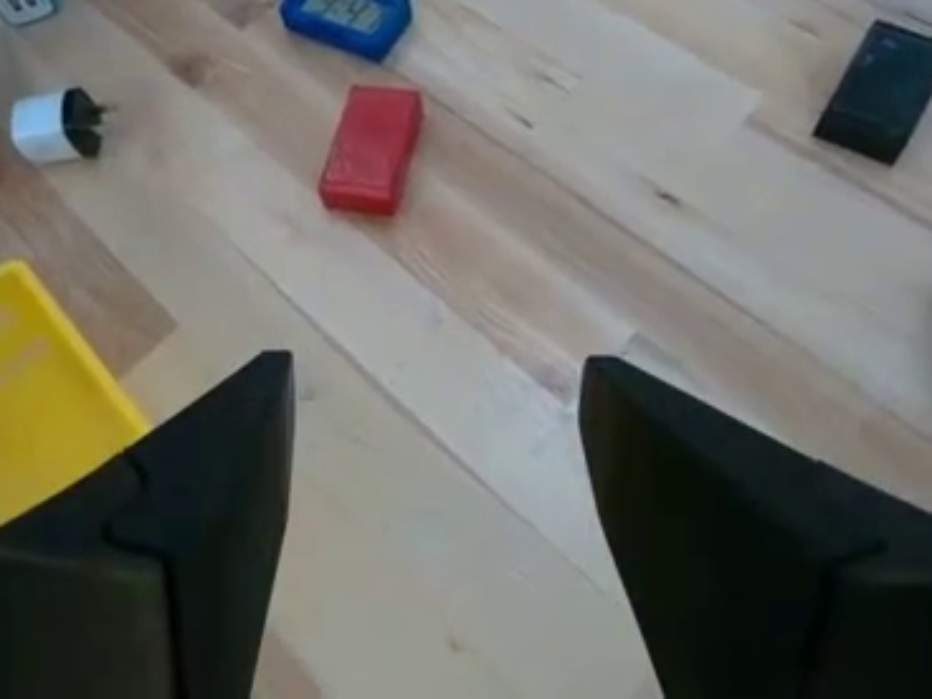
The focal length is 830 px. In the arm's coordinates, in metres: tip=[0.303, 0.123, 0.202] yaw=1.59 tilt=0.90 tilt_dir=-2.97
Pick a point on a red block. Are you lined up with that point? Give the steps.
Red block: pixel (376, 138)
Going straight down, the gripper lands at: (506, 598)
Offset right in the image ≈ -0.043 m
Offset up in the image ≈ 0.197 m
Image right, in the arm's axes = (cos(yaw), sin(yaw)) = (cos(1.59), sin(1.59)) = (-0.019, 1.000)
Image up, in the arm's axes = (-sin(yaw), cos(yaw)) = (-1.000, -0.019)
Move = offset right · image right + offset up · image up = -0.043 · (-0.019, 1.000) + 0.197 · (-1.000, -0.019) = (-0.196, -0.047) m
Goal = tip + move = (0.303, 0.123) + (-0.196, -0.047) = (0.107, 0.076) m
Distance to move = √((-0.196)² + (-0.047)²) = 0.202 m
Lined up (within 0.02 m)? 0.202 ≥ 0.02, so no
